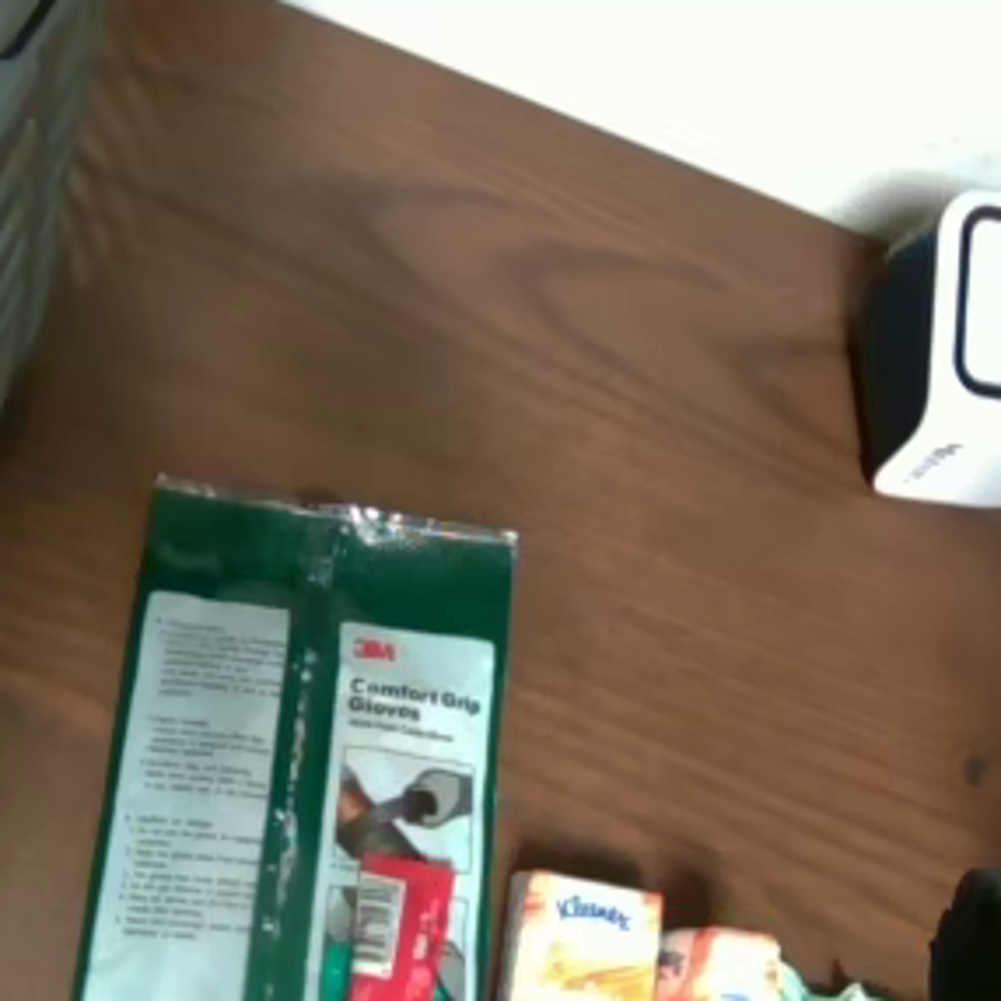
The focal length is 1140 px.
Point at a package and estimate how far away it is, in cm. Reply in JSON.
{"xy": [320, 617], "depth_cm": 42.4}
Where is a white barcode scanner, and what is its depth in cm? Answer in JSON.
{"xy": [974, 337], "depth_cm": 48.9}
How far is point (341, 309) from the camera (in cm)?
48.5
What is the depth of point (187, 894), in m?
0.373
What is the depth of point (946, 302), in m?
0.485
